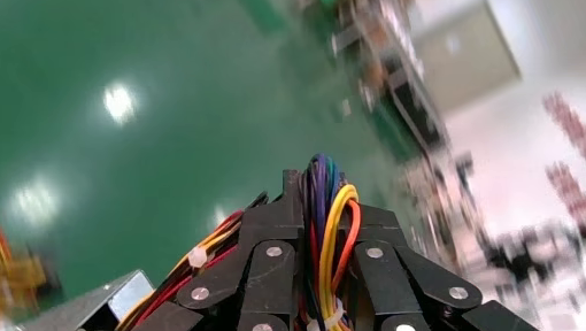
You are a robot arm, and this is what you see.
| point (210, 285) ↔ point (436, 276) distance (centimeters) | 4.8 |
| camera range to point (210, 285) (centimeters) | 10.2 |
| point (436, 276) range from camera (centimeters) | 10.8 |
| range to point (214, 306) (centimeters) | 9.6 |
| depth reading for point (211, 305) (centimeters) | 9.5 |
